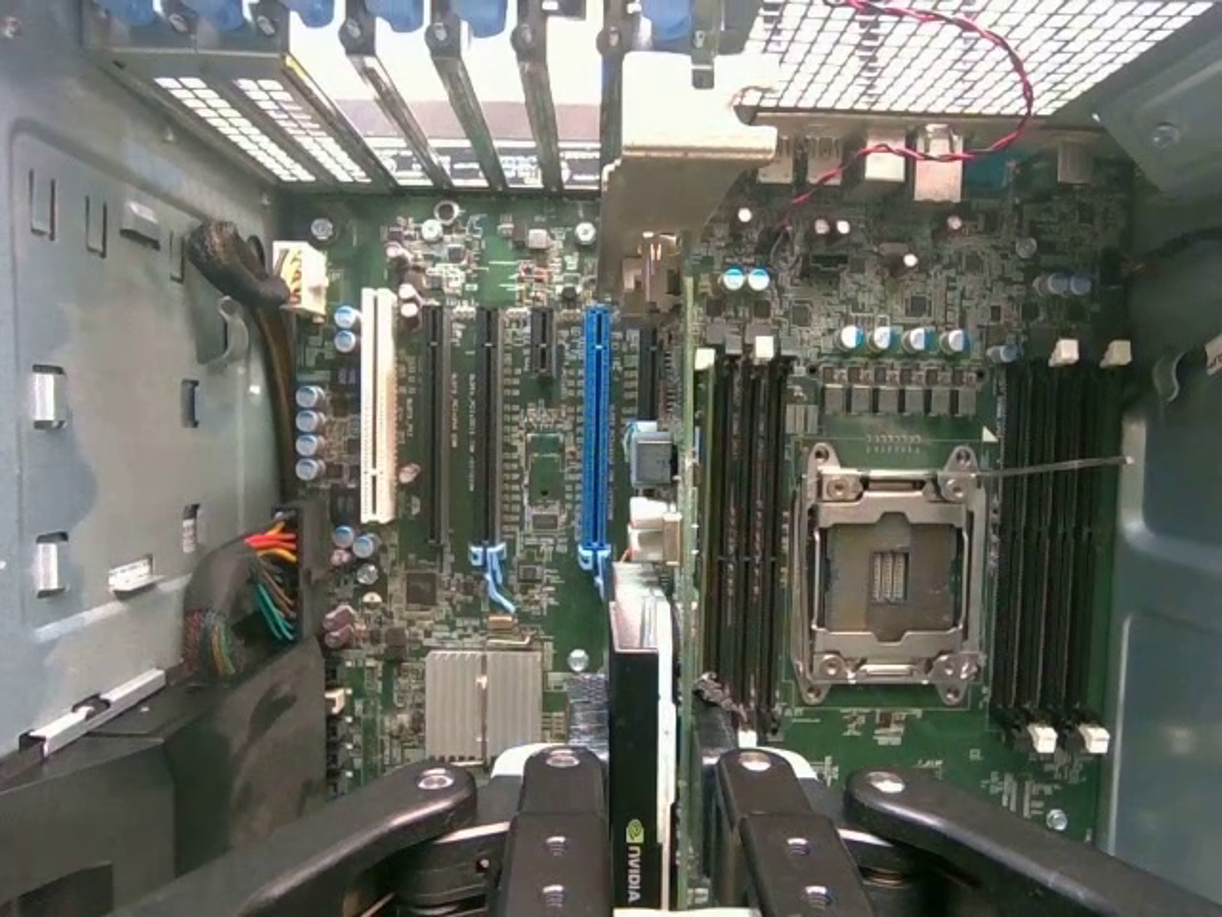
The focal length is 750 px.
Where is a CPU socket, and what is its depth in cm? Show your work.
Pixel: (888, 543)
Edges: (886, 682), (889, 470)
Size in the image = √((889 − 886)² + (682 − 470)²) = 212 px
Real size ≈ 8.3 cm
Distance from the camera = focal length × real size ÷ size in the image = 750 × 8.3 ÷ 212 = 29.4 cm
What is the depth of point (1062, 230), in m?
0.29
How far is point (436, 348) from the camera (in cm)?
28.5
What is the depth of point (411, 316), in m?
0.28
